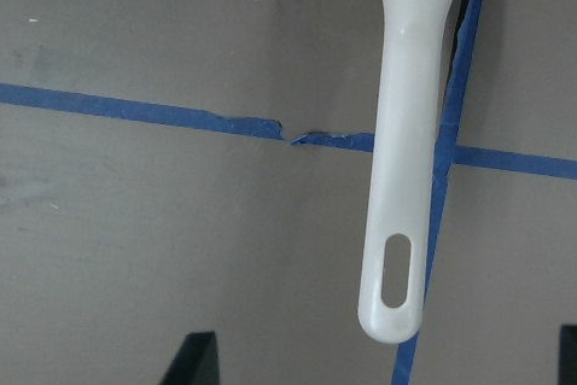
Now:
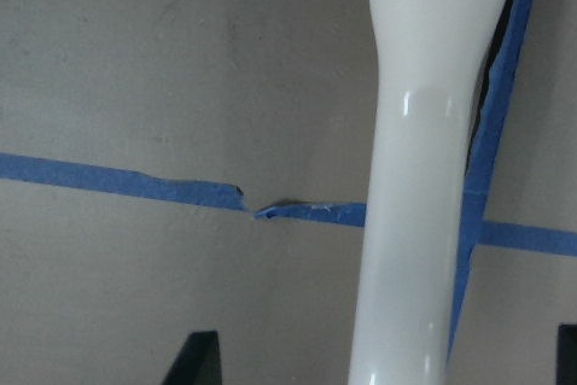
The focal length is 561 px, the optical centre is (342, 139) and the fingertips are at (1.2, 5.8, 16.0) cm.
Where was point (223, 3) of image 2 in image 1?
out of view
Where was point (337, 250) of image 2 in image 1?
[350, 169]
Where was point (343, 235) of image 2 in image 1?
[355, 158]
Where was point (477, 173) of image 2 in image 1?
[451, 109]
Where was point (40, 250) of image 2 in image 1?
[129, 173]
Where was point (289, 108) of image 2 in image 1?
[316, 62]
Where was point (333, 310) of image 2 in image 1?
[347, 217]
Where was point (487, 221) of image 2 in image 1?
[459, 146]
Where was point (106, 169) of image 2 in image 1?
[184, 109]
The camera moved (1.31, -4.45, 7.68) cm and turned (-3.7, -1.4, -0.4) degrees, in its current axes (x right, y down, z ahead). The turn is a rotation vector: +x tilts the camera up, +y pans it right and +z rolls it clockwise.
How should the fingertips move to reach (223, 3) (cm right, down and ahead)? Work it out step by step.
In image 1: out of view, so can't triangulate
Depth by eye ≈ 18.4 cm
Right of the camera = (x - centre x) × depth / focal length = (223 - 342) × 18.4 / 561 = -3.9 cm
Down from the camera = (y - centre y) × depth / focal length = (3 - 139) × 18.4 / 561 = -4.5 cm
Offset = (right, down, depth) - fingertips = (-3.9, -4.5, 18.4) - (1.2, 5.8, 16.0) = (-5.1, -10.3, 2.4) cm
If I closed now, would that point be between the fingertips? no
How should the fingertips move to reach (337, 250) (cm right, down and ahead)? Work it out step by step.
In image 1: (350, 169)
Lens distortion: small
Corrected for the turn = (350, 169) rotated by (3.7, 1.4, 0.4) degrees = (364, 133)
Parallax in y = 133 - 250 = -117 px
Pixels from centre = 133 - 139 = -6 px
Depth = (focal length × move down - pixels from centre × move ahead) / parallax = (561 × (-4.45) - (-6) × 7.68) / (-117) = (-2496.45 - (-46.08)) / (-117) = -2450.37 / (-117) = 20.9 cm
Right of the camera = (x - centre x) × depth / focal length = (337 - 342) × 20.9 / 561 = -0.2 cm
Down from the camera = (y - centre y) × depth / focal length = (250 - 139) × 20.9 / 561 = 4.1 cm
Offset = (right, down, depth) - fingertips = (-0.2, 4.1, 20.9) - (1.2, 5.8, 16.0) = (-1.4, -1.7, 4.9) cm
If I closed now, would that point be between the fingertips? no
